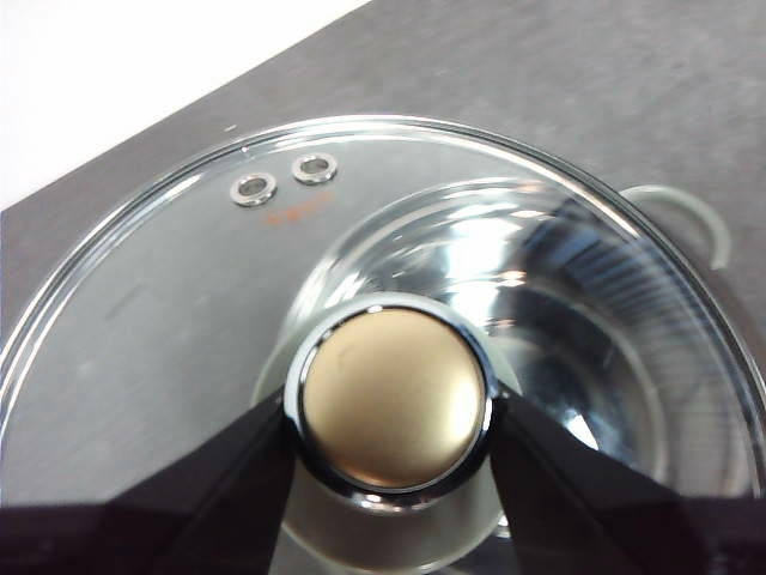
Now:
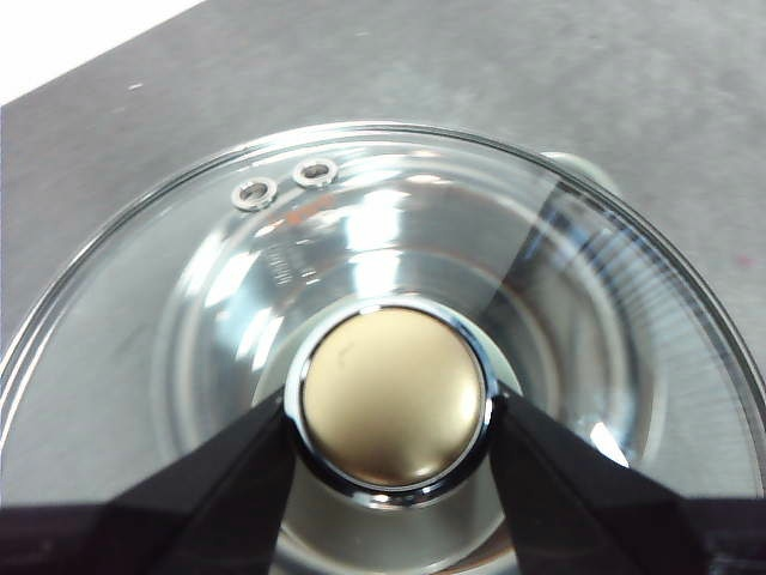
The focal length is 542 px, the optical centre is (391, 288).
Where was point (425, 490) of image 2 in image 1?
moved
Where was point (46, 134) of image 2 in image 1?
[147, 175]
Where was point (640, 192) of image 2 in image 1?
[738, 222]
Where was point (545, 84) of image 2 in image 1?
[629, 114]
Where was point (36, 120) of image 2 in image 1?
[138, 162]
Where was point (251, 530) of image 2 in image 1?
on the gripper
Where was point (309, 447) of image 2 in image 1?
moved
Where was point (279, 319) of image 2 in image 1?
hidden
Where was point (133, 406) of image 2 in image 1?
hidden
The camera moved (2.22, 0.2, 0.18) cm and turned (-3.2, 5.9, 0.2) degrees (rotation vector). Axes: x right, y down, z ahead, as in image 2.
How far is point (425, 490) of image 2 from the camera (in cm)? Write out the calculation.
Same point in image 1: it moved, so can't triangulate
Estimated depth ≈ 9.9 cm
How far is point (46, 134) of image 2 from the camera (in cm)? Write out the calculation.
Same point in image 1: (147, 175)
Lens distortion: small
With the camera's turn undone = (147, 175) rotated by (3.2, -5.9, -0.2) degrees = (72, 137)
Shift in x = 72 − 46 = 26 px
Pixels from centre = 72 − 391 = -319 px
Depth = (focal length × move right − pixels from centre × move ahead) ÷ shift = (542 × 2.22 − (-319) × 0.18) ÷ 26 = (1203.24 − (-57.42)) ÷ 26 = 1260.66 ÷ 26 = 48.5 cm
